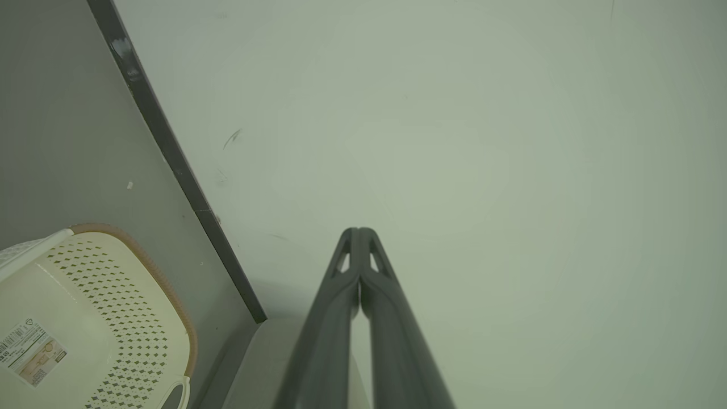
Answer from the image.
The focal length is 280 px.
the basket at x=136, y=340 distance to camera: 16.9 inches
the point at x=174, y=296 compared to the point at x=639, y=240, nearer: the point at x=174, y=296
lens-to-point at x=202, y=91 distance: 20.4 inches
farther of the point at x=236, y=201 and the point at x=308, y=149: the point at x=236, y=201
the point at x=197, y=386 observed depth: 23.9 inches
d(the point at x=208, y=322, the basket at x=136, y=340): 9.9 inches
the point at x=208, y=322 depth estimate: 26.3 inches
